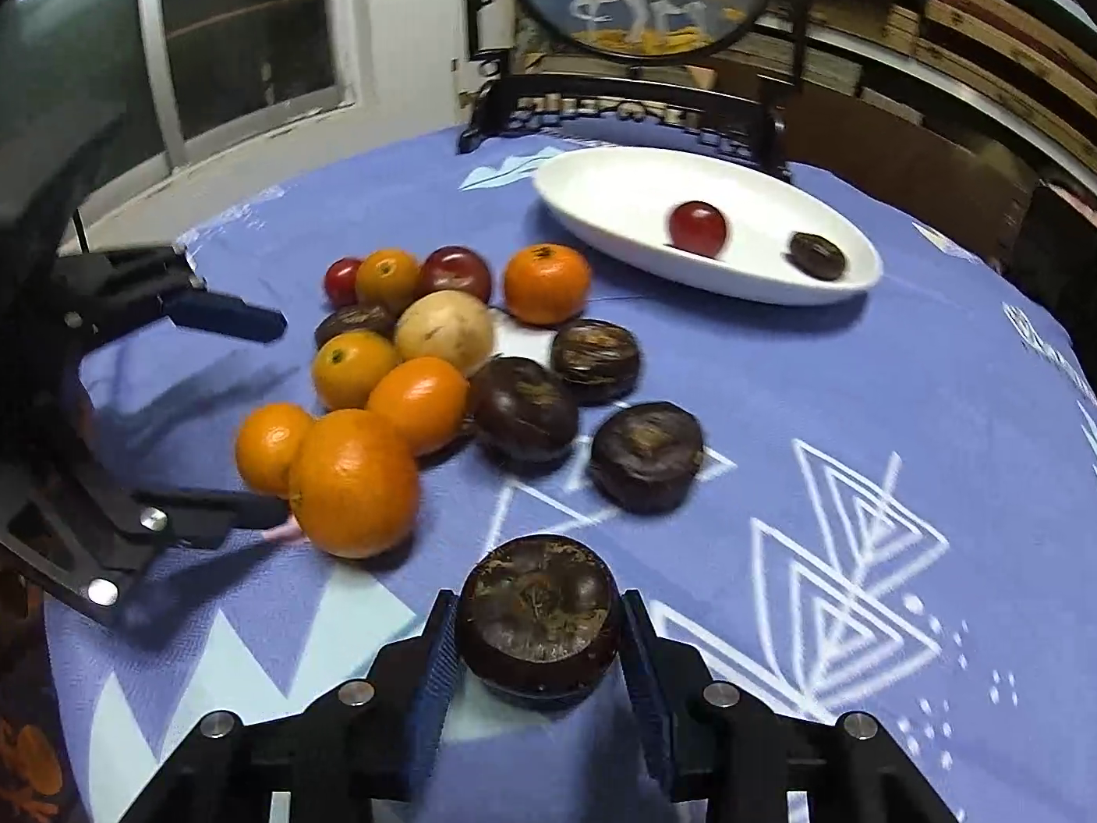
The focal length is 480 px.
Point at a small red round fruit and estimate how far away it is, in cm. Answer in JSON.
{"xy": [695, 227], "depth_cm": 24.5}
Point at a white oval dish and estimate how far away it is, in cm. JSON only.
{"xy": [617, 185], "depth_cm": 33.9}
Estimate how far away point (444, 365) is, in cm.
16.8
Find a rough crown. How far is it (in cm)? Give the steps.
Pixel: (536, 615)
Edges: (528, 700), (551, 535)
Span in the image = sqrt((551 - 528)**2 + (700 - 535)**2) = 167 px
True span ~ 4.0 cm
Distance from the camera = focal length * true span / span in the image = 480 * 4.0 / 167 = 11.5 cm
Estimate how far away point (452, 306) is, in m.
0.184
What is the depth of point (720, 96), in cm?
39.9
